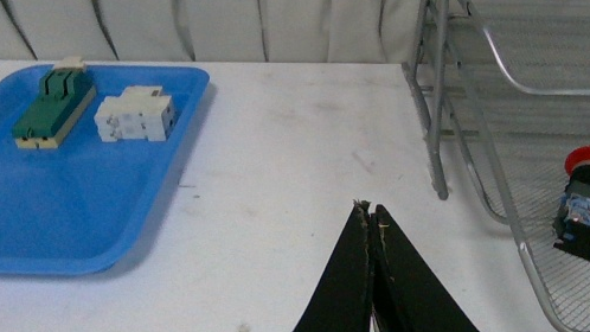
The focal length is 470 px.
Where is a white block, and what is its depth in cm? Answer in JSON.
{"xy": [136, 115], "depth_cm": 52.1}
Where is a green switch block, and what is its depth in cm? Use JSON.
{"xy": [53, 106], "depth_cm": 54.6}
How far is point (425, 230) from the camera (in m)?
0.43
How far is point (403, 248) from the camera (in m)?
0.08
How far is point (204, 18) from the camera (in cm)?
64.8
